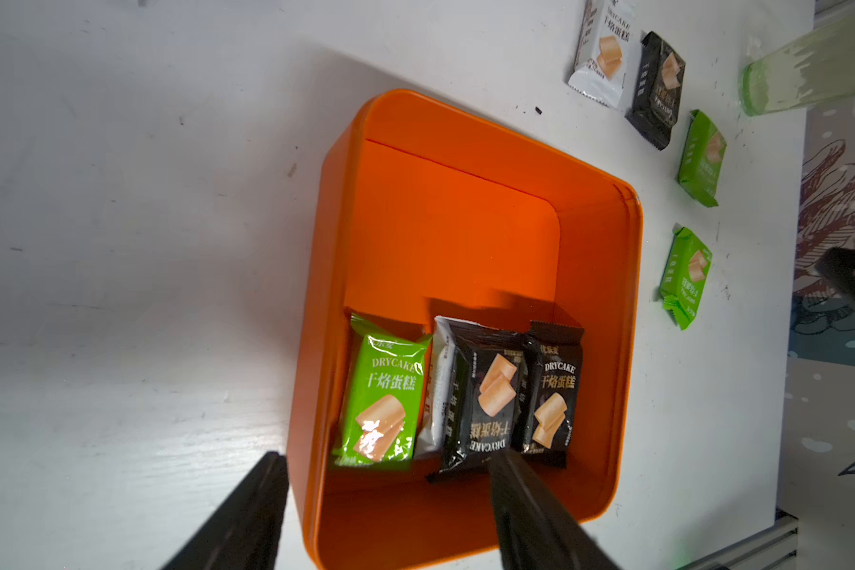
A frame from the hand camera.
the shallow orange plastic storage box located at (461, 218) left or right of hand:
right
the black packet located at (652, 114) left or right of hand:
right
the bright green packet located at (703, 152) left or right of hand:
right
the bright green packet located at (703, 152) up/down offset (gripper frame) (cm):
up by 5.2
Up/down to aim the jaws at the shallow orange plastic storage box (camera frame):
up
